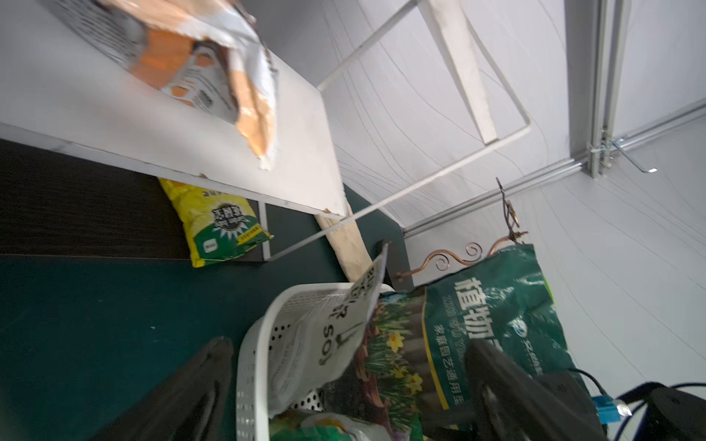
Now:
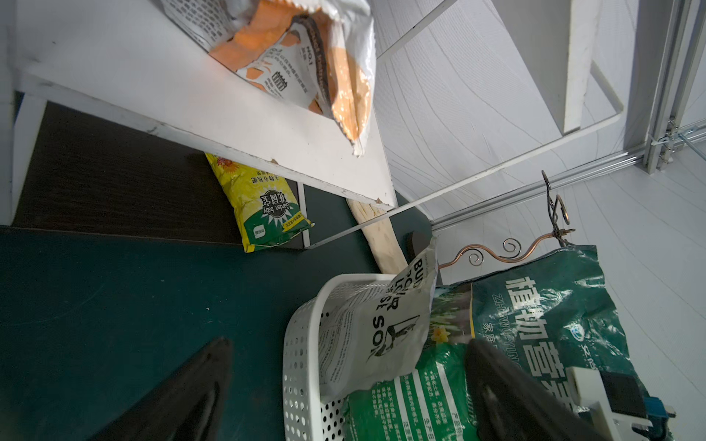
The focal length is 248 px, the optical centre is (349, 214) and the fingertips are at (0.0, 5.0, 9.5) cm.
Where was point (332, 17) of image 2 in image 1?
[223, 44]
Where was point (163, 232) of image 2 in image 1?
[102, 251]
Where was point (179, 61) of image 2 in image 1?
[94, 81]
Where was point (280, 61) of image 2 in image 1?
[201, 81]
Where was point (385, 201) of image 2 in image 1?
[335, 211]
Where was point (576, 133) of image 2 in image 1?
[497, 144]
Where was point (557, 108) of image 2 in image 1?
[474, 122]
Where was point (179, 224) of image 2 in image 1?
[121, 241]
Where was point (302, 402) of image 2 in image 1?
[252, 420]
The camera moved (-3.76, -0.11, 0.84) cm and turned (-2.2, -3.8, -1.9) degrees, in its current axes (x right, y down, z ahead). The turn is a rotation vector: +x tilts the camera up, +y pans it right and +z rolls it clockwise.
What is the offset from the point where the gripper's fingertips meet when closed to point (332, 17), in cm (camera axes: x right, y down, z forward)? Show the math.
Same point in image 1: (223, 44)
Lens distortion: small
With the camera's turn undone = (223, 44) rotated by (2.2, 3.8, 1.9) degrees = (246, 31)
Parallax in x = 246 − 332 = -86 px
Pixels from centre = 246 − 349 = -103 px
Depth = (focal length × move right − pixels from centre × move ahead) / parallax = (248 × (-3.76) − (-103) × 0.84) / (-86) = (-932.48 − (-86.52)) / (-86) = -845.96 / (-86) = 9.8 cm
Right of the camera ≈ -0.7 cm
Down from the camera ≈ -7.3 cm
Offset = (right, down, depth) − fingertips = (-0.7, -7.3, 9.8) − (0.0, 5.0, 9.5) = (-0.7, -12.3, 0.3) cm
Would closing now pinch that exact spot? no
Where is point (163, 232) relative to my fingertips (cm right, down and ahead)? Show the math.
Same point in image 1: (102, 251)
Lens distortion: small
With the camera's turn undone = (102, 251) rotated by (2.2, 3.8, 1.9) degrees = (133, 232)
Parallax in x = 133 − 163 = -30 px
Pixels from centre = 133 − 349 = -216 px
Depth = (focal length × move right − pixels from centre × move ahead) / parallax = (248 × (-3.76) − (-216) × 0.84) / (-30) = (-932.48 − (-181.44)) / (-30) = -751.04 / (-30) = 25.0 cm
Right of the camera = (x − centre x) × depth / focal length = (163 − 349) × 25.0 / 248 = -18.8 cm
Down from the camera = (y − centre y) × depth / focal length = (232 − 214) × 25.0 / 248 = 1.8 cm
Offset = (right, down, depth) − fingertips = (-18.8, 1.8, 25.0) − (0.0, 5.0, 9.5) = (-18.8, -3.2, 15.5) cm
Would closing now pinch that exact spot? no
